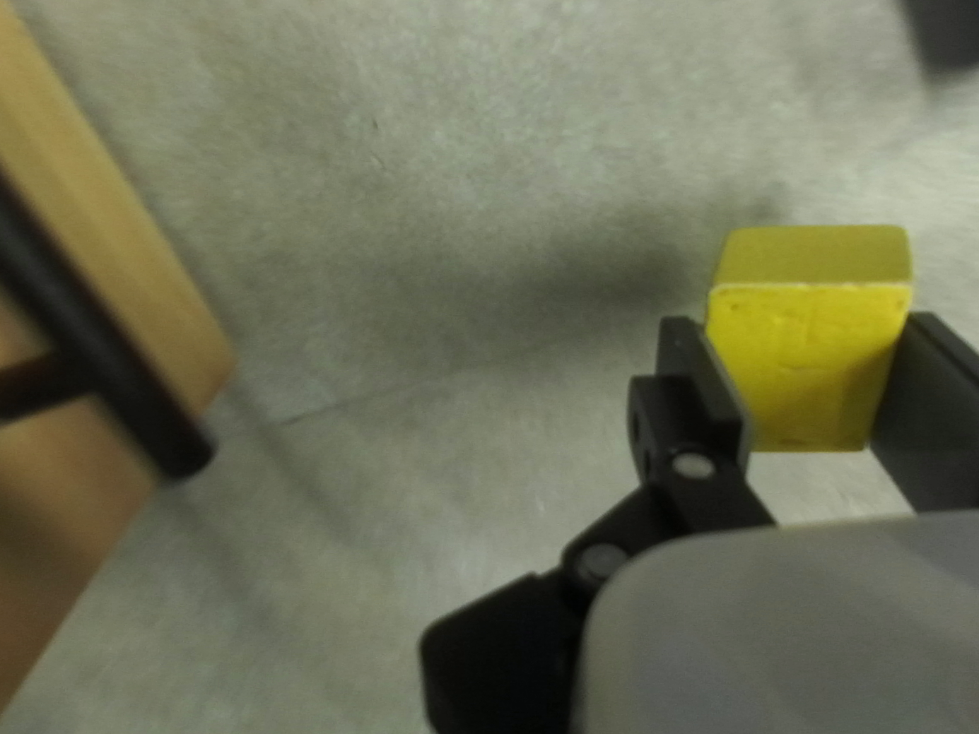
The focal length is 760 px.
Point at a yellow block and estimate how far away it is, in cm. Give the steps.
Pixel: (809, 359)
Endpoints: (808, 226), (808, 451)
Apparent size = 451 - 226 = 225 px
Actual size: about 4.6 cm
Depth = focal length * actual size / apparent size = 760 * 4.6 / 225 = 15.5 cm
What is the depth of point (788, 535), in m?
0.082
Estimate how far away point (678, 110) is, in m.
0.174
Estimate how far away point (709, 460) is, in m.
0.116
